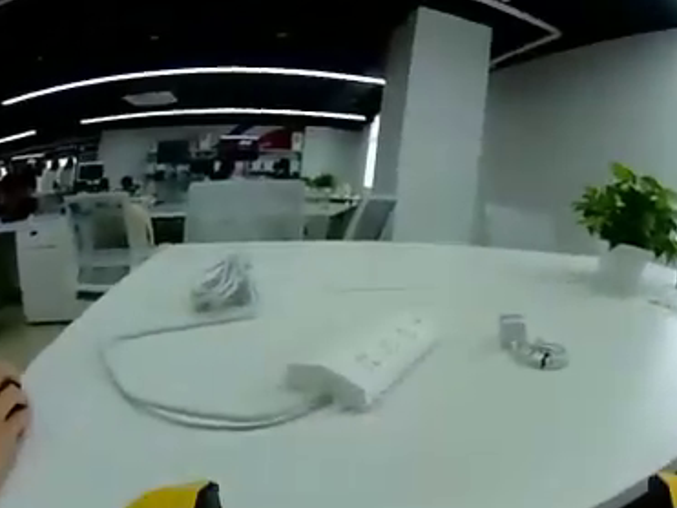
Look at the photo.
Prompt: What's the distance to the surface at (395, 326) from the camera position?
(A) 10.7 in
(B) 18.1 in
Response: (B)

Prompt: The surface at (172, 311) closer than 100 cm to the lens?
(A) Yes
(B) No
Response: (A)

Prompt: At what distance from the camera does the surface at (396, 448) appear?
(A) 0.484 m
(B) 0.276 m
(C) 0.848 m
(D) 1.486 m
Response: (B)

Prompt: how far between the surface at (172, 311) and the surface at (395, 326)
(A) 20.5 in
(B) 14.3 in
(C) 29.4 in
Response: (B)

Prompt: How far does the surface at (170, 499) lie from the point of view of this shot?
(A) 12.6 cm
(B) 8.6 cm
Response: (B)

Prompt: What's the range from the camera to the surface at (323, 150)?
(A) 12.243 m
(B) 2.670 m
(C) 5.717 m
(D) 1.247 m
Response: (C)

